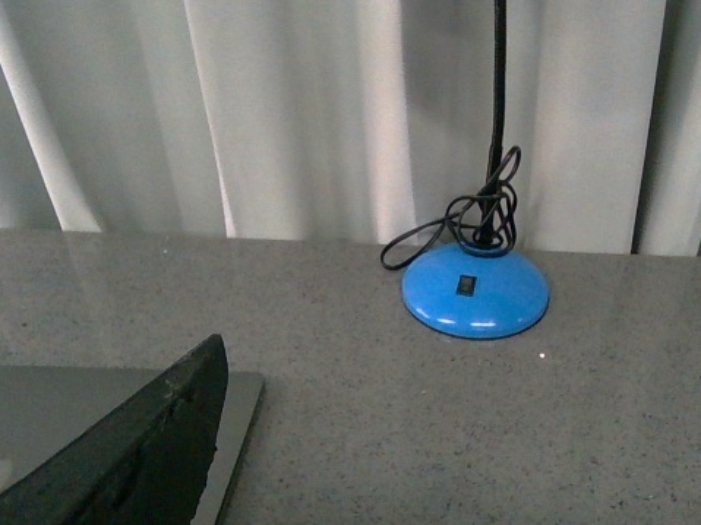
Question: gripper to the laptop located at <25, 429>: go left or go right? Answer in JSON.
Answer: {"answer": "left"}

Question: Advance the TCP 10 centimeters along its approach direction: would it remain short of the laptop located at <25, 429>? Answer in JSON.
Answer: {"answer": true}

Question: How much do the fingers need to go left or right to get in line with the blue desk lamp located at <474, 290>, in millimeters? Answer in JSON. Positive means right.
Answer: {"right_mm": 51}

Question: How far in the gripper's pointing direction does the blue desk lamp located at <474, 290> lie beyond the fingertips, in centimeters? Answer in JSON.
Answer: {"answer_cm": 34.6}

